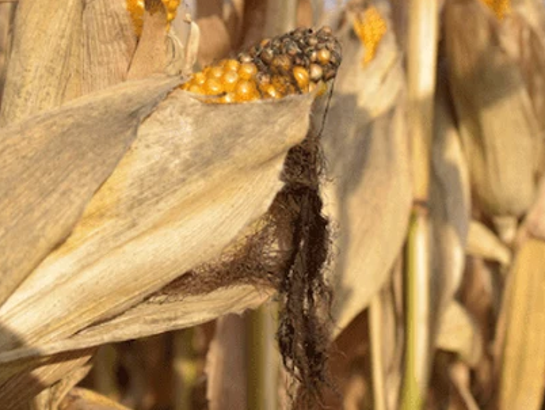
The breadth of the dry husk at 365,171 is about 1.9 in.
The image puts the sunlit husk at 492,107 at a depth of 36.5 in.
Measured in 3D, the distance from the sunlit husk at 492,107 to the dry husk at 365,171 is 6.9 in.
The range from the camera to the dry husk at 365,171 is 30.7 in.
